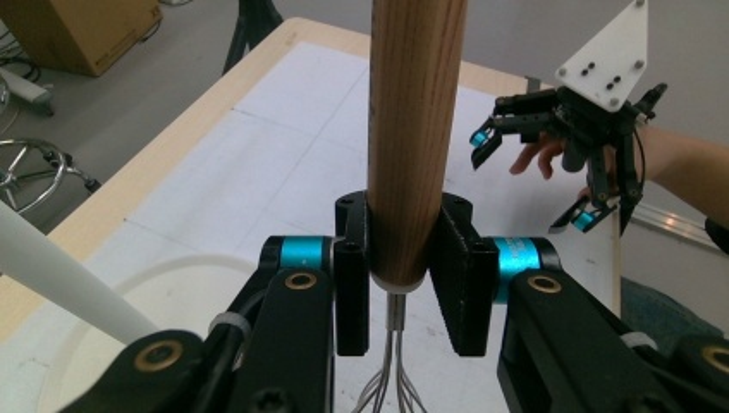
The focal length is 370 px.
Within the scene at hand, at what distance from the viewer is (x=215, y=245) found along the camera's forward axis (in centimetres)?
38.8

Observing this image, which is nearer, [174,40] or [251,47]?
[251,47]

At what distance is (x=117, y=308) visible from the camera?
20.6 centimetres

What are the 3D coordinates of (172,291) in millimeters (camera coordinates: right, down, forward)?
(-178, 79, 344)

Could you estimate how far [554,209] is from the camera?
1.463ft

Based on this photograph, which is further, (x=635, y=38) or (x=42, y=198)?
(x=42, y=198)

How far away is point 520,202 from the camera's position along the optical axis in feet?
1.473

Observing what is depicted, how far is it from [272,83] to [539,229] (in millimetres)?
416

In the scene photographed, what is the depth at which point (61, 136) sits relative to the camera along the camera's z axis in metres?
1.291

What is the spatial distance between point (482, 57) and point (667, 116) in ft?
2.734

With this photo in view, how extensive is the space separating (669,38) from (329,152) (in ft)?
7.961

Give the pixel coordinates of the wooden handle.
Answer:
(413,129)

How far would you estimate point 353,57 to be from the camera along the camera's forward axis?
0.606 m

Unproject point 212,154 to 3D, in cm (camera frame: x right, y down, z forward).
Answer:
(-19.0, -6.6, 46.3)

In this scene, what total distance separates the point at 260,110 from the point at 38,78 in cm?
153.6

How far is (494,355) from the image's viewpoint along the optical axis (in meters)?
0.339

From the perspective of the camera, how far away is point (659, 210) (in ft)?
4.246

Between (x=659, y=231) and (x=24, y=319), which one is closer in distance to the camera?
(x=24, y=319)
